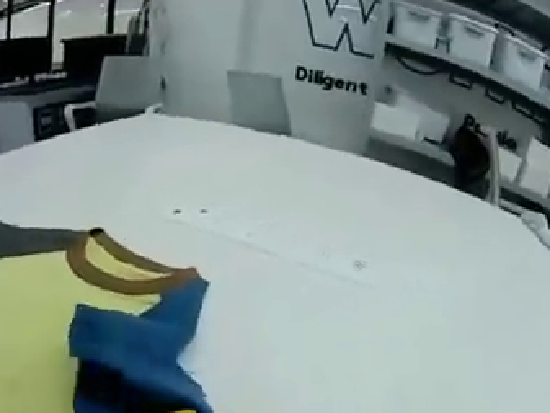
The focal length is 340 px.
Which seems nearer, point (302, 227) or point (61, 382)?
point (61, 382)

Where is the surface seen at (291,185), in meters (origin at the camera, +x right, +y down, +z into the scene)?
(0.028, -0.036, 0.588)

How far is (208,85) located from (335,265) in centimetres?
220.3

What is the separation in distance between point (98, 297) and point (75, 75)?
2.87 m

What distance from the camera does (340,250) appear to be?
406 mm

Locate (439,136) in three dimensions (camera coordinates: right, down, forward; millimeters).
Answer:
(1101, -484, 2063)

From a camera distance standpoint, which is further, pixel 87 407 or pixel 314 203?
pixel 314 203

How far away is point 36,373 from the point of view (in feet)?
0.54

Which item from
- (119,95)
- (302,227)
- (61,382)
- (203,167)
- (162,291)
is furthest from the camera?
(119,95)

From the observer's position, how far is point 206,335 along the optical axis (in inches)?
9.52

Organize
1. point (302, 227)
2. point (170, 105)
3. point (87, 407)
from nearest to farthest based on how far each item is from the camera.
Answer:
1. point (87, 407)
2. point (302, 227)
3. point (170, 105)

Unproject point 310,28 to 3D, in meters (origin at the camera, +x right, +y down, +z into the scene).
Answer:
(0.324, -1.307, 2.296)

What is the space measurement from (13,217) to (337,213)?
0.45 m

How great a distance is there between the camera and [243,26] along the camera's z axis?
221.1 centimetres

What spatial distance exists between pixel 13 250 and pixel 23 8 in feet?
15.97

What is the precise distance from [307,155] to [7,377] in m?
0.73

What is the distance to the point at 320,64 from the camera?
2.38 metres

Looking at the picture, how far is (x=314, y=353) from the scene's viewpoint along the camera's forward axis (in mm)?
247

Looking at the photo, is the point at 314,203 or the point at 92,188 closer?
the point at 92,188

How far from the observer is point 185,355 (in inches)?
8.65

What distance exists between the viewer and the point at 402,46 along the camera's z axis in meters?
1.69

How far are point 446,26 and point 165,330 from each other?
2101 mm

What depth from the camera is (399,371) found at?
0.24 meters
